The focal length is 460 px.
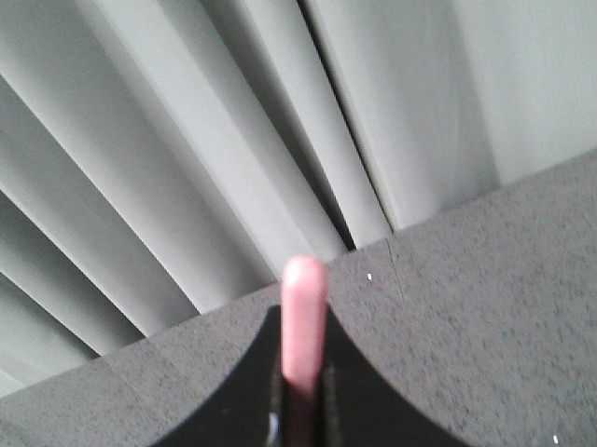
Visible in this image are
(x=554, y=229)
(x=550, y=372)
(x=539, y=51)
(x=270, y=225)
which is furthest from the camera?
(x=270, y=225)

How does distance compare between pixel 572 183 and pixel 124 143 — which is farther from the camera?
pixel 124 143

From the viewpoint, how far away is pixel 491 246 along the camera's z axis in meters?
0.388

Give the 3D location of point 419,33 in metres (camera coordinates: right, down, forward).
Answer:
(0.105, -0.152, 0.394)

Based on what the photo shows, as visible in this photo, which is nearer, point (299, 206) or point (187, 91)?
point (187, 91)

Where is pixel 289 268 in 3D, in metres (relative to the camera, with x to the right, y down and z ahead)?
(-0.001, 0.010, 0.079)

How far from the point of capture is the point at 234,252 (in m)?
0.526

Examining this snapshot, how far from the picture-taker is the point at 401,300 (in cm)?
39.0

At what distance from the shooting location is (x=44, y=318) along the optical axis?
54.8 cm

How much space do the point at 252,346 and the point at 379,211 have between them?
1.260 feet

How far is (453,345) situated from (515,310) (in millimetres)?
50

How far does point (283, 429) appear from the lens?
0.237 ft

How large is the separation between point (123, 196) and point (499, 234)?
0.347m

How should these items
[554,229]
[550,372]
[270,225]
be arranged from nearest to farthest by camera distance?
[550,372]
[554,229]
[270,225]

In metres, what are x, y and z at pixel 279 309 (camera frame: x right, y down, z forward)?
(-0.004, 0.023, 0.109)

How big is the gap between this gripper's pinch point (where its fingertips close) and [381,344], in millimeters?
266

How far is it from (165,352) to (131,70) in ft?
0.959

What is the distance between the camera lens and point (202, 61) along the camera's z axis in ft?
1.242

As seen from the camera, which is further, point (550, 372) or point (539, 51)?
point (539, 51)

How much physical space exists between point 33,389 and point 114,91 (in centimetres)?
39.9

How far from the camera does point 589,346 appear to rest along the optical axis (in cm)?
28.4

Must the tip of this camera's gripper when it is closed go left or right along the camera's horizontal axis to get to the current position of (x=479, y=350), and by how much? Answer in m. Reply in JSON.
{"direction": "right", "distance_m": 0.124}

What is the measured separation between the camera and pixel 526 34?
15.39 inches

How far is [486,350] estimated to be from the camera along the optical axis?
316 millimetres

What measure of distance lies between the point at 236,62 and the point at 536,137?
0.293 m

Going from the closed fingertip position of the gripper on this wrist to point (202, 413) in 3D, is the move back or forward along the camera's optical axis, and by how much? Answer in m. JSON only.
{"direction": "back", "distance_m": 0.048}

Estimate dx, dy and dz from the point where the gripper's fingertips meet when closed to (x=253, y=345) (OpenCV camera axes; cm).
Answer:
(-1.1, -0.6, -2.6)
